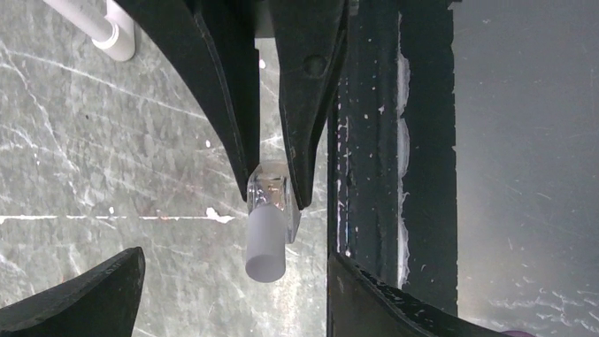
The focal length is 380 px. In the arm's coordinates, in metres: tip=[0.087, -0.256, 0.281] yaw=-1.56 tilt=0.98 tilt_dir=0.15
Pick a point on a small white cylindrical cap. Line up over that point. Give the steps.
Small white cylindrical cap: pixel (267, 223)
Where the gripper would land: (297, 249)
Error right in the image ≈ 0.011 m, after correcting for the viewing angle (in raw pixels, the point is left of the landing spot)
Error up in the image ≈ 0.015 m
Image right, in the arm's axes = (cos(yaw), sin(yaw)) = (cos(-1.56), sin(-1.56)) = (0.011, -1.000)
Image up, in the arm's axes = (-sin(yaw), cos(yaw)) = (1.000, 0.011)
Move = error right × image right + error up × image up = 0.011 × (0.011, -1.000) + 0.015 × (1.000, 0.011) = (0.015, -0.011) m
Target = tip + move = (0.087, -0.256) + (0.015, -0.011) = (0.102, -0.267) m
Distance to move = √(0.015² + (-0.011)²) = 0.019 m
Already lined up (within 0.02 m)? 0.019 < 0.02, so yes
